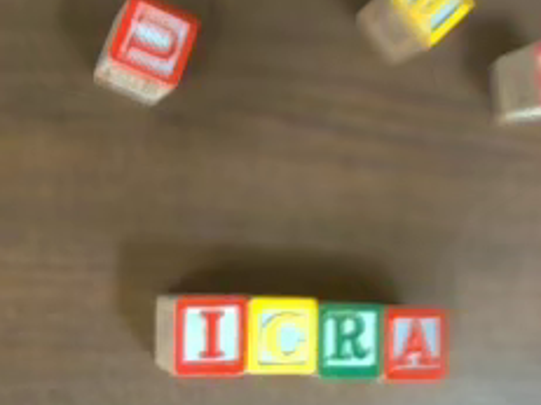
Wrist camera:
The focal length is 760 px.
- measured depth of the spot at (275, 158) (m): 0.348
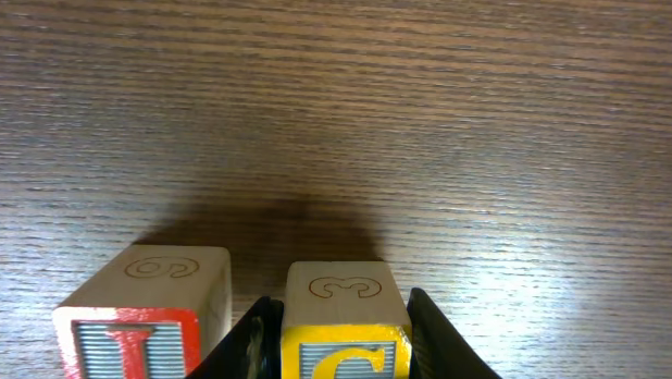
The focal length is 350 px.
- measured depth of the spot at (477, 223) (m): 0.105
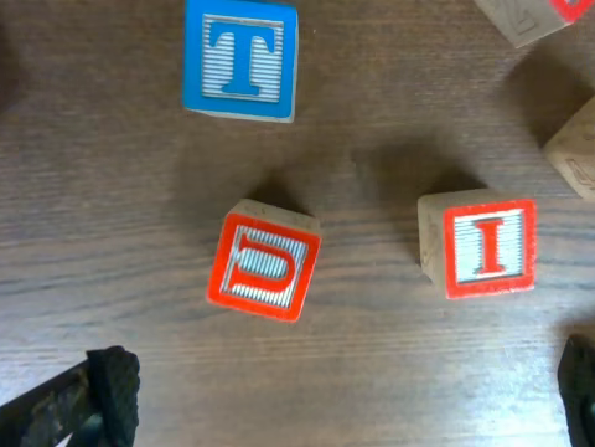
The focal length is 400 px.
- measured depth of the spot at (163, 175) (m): 0.153
